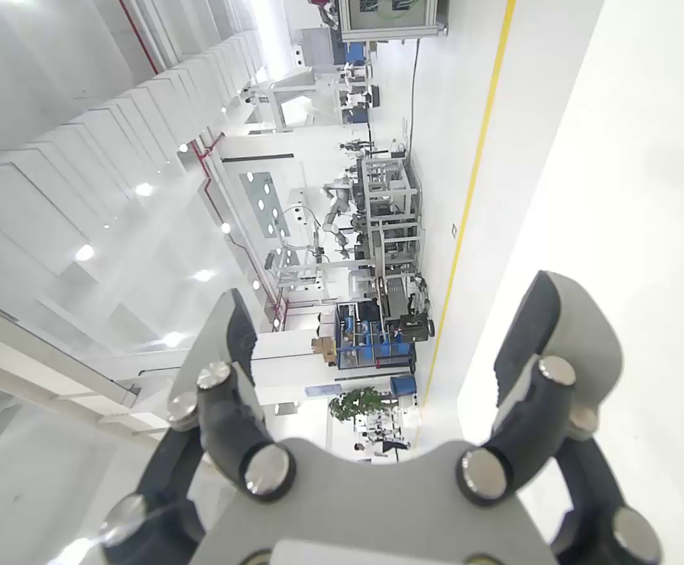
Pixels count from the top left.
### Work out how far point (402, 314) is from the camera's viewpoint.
459.9 cm

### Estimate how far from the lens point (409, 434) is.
585.8 cm

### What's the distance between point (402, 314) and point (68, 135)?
439.8 cm

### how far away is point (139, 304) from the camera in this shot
485.1 cm

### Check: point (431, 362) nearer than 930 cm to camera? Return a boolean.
true

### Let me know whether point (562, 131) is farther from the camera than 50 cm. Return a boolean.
false

